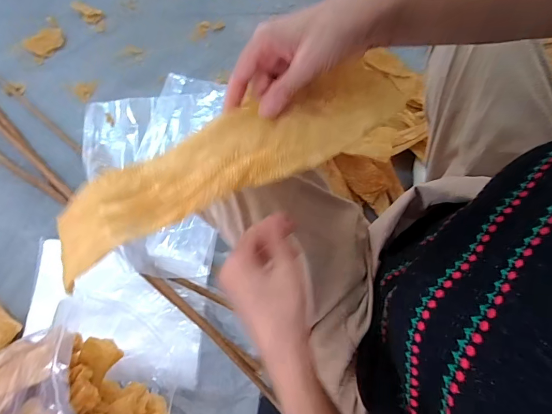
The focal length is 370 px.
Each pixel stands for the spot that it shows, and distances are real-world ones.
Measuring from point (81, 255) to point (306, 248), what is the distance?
208 mm

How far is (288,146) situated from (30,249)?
29.29 inches

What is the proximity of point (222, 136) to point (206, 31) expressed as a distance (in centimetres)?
76.0

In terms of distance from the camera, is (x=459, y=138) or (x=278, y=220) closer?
(x=278, y=220)

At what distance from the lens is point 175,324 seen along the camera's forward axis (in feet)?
2.44

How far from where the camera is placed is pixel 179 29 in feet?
3.09

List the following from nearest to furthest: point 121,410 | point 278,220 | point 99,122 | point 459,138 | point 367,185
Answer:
1. point 278,220
2. point 459,138
3. point 121,410
4. point 367,185
5. point 99,122

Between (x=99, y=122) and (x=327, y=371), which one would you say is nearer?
(x=327, y=371)

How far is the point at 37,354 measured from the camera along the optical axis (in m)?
0.47

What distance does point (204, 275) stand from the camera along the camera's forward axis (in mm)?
753

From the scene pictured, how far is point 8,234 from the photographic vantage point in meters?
0.81

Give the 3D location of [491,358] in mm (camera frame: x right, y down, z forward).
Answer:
(122, 85, 210)

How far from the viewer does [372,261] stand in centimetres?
43.1

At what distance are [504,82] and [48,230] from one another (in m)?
0.88

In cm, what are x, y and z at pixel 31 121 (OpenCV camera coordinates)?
(-55.2, -19.2, 84.1)

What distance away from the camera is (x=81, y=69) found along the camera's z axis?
0.93 m

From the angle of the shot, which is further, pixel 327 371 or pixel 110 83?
pixel 110 83

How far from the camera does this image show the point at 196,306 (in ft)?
2.45

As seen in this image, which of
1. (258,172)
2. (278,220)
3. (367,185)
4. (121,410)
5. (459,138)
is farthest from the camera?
(367,185)

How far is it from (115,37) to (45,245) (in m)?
0.54

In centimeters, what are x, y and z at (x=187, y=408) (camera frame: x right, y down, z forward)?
(-17.0, 38.5, 71.3)

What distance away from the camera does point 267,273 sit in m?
0.30
